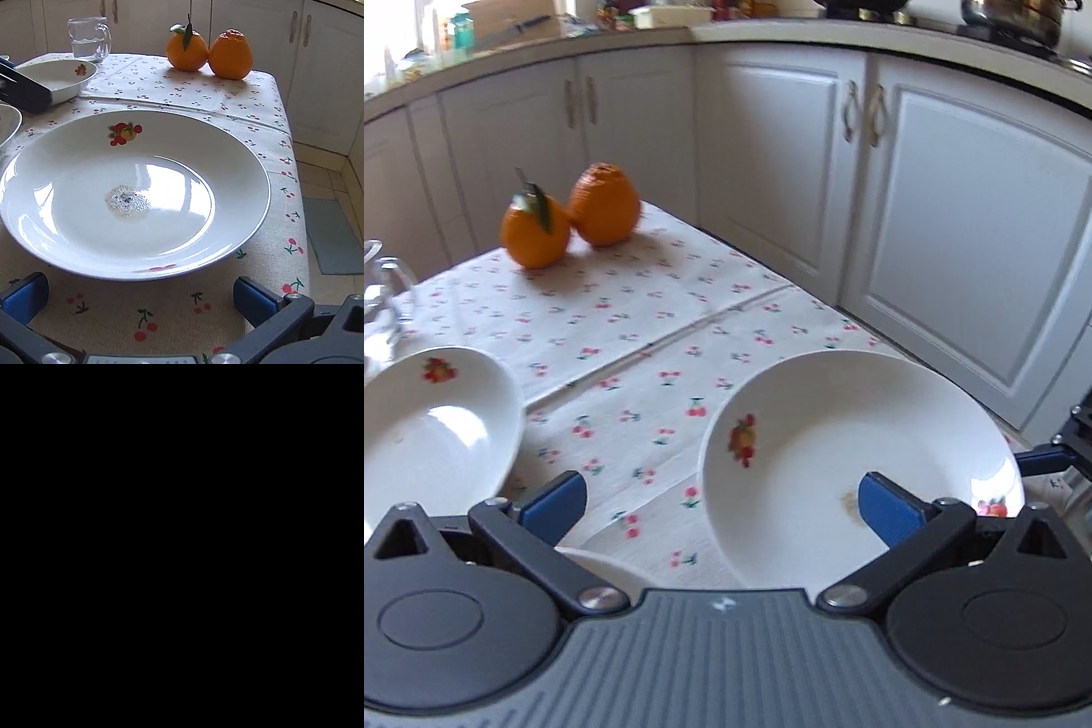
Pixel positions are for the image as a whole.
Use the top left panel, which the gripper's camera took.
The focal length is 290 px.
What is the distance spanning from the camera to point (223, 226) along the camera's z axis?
6.46 inches

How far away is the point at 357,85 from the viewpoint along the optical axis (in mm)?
1049

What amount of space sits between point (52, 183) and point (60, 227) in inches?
1.66

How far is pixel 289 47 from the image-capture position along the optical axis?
3.460ft

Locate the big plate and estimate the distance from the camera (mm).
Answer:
(133, 193), 199 mm

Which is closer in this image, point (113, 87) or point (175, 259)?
point (175, 259)

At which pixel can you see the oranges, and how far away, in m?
(204, 52), 0.481 m

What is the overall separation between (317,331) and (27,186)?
0.170 metres

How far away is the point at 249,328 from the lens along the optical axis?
131 millimetres

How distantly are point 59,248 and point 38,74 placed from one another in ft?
1.268

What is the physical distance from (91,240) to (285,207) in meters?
0.147

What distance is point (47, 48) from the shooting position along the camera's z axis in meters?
1.267

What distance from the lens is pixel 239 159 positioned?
0.662 feet

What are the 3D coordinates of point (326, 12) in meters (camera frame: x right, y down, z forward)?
(0.610, -0.695, 0.916)

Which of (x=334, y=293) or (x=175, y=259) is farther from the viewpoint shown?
(x=334, y=293)

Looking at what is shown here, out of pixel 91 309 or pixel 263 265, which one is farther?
pixel 263 265

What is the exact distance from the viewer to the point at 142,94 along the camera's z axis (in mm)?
387

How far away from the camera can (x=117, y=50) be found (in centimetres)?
123.0

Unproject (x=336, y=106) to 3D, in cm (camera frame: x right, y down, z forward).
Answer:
(70.6, -35.0, 113.8)

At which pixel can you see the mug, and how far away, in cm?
[89,40], 49.4 cm

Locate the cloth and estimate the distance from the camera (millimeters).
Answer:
(113, 316), 129 millimeters
